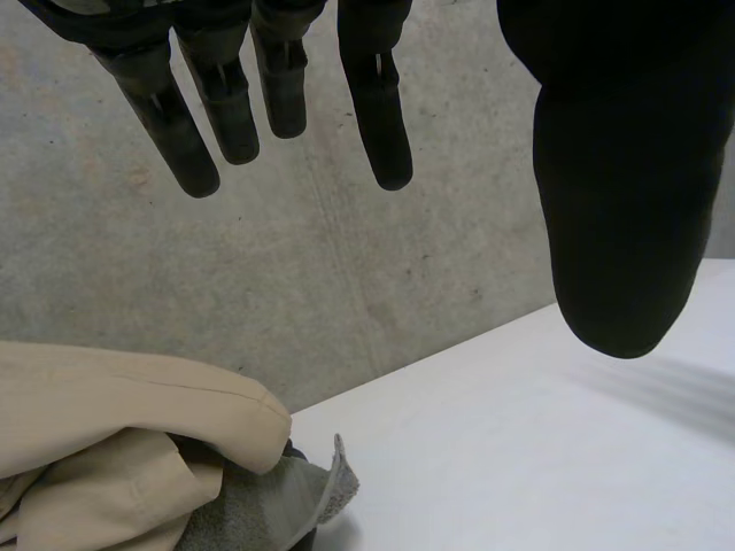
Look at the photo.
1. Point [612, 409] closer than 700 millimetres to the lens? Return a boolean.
true
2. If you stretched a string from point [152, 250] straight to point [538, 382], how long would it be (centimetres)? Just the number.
55.8
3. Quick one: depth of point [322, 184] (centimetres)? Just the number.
71.0
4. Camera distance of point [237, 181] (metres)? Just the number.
0.671
